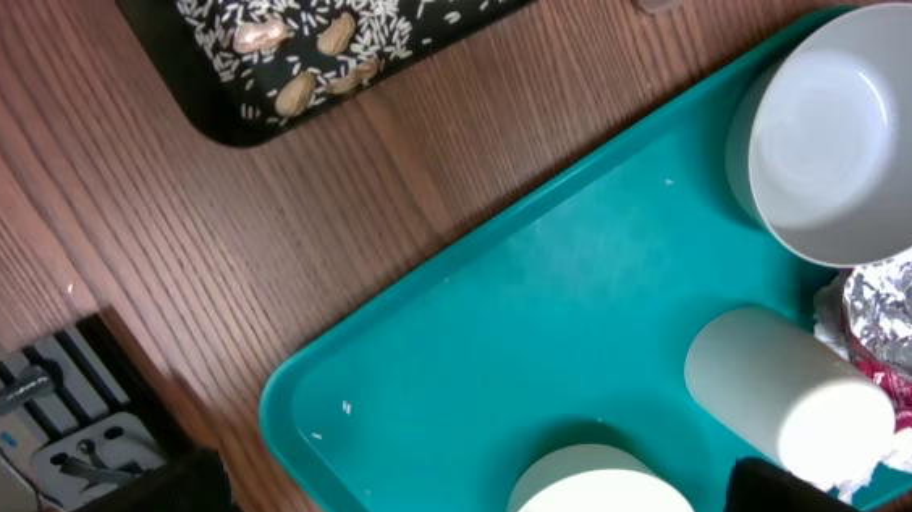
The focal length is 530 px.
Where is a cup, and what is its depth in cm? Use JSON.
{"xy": [770, 380], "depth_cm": 25.8}
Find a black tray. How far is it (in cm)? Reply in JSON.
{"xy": [227, 99], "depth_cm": 26.5}
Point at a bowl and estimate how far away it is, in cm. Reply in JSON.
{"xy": [862, 130], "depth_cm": 28.6}
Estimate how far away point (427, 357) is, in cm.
31.2
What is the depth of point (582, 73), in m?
0.277
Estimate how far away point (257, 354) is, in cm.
30.8
